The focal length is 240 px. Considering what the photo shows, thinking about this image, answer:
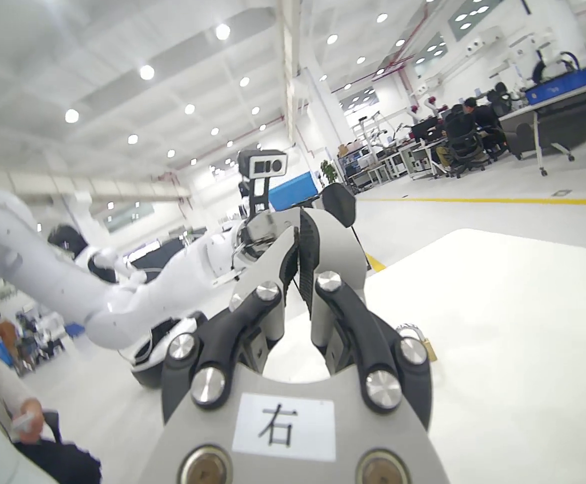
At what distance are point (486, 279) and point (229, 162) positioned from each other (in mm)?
6520

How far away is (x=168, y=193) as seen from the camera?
6061 mm

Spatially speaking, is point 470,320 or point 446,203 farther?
point 446,203

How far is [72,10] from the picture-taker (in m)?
1.942

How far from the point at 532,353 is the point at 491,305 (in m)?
0.103

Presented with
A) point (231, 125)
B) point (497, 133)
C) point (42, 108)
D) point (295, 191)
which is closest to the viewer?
point (295, 191)

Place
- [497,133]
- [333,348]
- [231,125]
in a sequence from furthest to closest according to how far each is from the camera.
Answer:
1. [231,125]
2. [497,133]
3. [333,348]

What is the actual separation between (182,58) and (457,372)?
14.681 ft

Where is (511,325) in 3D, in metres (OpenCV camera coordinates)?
(0.287, 0.110, 0.311)

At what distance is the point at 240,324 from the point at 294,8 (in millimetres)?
4263

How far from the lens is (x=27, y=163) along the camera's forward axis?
11.266ft

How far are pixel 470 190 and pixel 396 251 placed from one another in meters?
1.559

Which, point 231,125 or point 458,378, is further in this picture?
point 231,125

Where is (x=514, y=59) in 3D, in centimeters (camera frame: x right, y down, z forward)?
(295.2, -240.4, 280.7)

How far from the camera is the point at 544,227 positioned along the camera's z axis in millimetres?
1566

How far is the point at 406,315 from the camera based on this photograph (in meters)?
0.438

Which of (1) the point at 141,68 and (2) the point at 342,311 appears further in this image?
(1) the point at 141,68

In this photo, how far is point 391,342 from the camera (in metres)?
0.077

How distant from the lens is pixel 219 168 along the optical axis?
6.211 m

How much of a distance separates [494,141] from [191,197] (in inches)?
257.54

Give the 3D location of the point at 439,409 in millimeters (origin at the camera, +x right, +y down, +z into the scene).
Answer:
(163, 186, 268)

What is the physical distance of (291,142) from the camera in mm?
6343

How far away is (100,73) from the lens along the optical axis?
2.752m
